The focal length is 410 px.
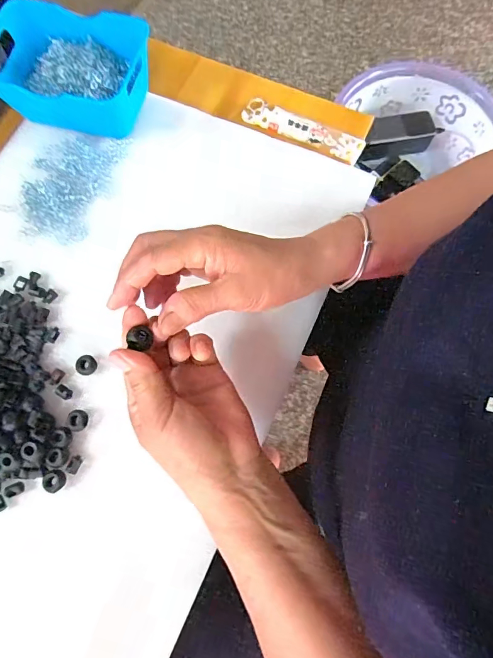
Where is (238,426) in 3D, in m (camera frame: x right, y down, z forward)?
(-0.006, 0.065, 0.281)

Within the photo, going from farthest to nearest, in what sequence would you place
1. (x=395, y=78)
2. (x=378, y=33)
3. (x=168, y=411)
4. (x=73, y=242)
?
(x=378, y=33) → (x=395, y=78) → (x=73, y=242) → (x=168, y=411)

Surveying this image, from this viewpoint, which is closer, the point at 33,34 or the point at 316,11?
the point at 33,34

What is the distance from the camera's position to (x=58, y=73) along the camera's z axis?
1.309 feet

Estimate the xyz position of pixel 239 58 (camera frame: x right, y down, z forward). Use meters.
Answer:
(-0.018, -0.722, 1.067)

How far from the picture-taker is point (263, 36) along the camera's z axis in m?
1.075

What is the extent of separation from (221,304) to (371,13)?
1.236 m

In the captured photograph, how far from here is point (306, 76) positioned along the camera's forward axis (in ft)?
3.476

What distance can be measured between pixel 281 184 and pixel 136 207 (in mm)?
152

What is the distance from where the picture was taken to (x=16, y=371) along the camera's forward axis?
1.204 ft

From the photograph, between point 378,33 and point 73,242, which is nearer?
point 73,242

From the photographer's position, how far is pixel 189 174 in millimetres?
429

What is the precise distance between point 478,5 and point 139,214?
1.273 meters

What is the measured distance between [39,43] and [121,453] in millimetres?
426

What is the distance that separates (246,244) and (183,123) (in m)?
0.240

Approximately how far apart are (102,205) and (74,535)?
30.2 cm

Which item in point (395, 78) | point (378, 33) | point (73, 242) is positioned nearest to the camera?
point (73, 242)

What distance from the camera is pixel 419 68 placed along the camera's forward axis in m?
0.690

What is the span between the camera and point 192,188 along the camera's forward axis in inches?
16.76

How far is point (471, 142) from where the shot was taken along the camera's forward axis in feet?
2.375

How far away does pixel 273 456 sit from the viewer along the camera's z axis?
83.3 centimetres

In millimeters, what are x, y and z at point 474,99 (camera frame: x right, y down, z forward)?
(393, -397, 695)

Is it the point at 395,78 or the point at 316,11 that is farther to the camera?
the point at 316,11
